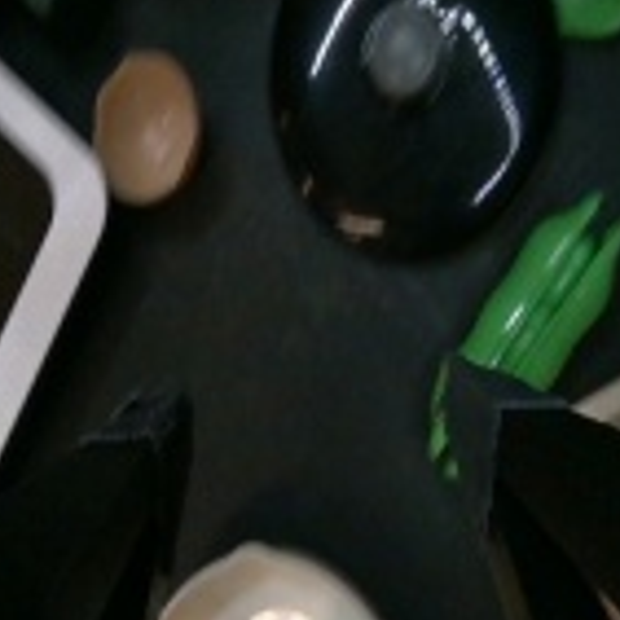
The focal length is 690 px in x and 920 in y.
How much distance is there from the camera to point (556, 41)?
0.924ft

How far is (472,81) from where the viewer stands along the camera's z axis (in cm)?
28.0

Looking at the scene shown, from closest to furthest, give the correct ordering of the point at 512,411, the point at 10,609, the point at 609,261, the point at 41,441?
the point at 10,609 < the point at 512,411 < the point at 609,261 < the point at 41,441

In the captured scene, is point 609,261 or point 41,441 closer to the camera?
point 609,261

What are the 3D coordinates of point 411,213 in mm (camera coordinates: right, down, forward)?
(41, -29, 283)

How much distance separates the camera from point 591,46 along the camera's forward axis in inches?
11.18

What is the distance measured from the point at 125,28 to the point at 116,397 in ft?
0.426

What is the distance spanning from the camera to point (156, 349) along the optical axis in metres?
0.309

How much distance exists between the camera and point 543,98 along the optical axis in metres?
0.277

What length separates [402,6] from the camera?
28.3cm

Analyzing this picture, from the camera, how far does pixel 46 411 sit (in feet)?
1.047

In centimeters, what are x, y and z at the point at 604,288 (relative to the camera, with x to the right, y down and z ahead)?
(11.1, -0.6, 26.4)

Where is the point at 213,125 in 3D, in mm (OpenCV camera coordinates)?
(-44, -62, 310)

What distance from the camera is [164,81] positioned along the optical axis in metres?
0.303

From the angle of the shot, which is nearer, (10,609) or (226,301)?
(10,609)

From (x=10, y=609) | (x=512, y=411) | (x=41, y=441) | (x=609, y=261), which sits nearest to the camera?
(x=10, y=609)

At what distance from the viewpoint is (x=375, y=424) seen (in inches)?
11.20

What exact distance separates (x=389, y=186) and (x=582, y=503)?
20.1 centimetres

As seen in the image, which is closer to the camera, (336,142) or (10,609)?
(10,609)

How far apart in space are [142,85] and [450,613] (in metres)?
0.212

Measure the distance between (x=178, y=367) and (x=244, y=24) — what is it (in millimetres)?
119

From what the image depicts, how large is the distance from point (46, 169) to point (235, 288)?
9.4 centimetres

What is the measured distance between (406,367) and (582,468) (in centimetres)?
18.7
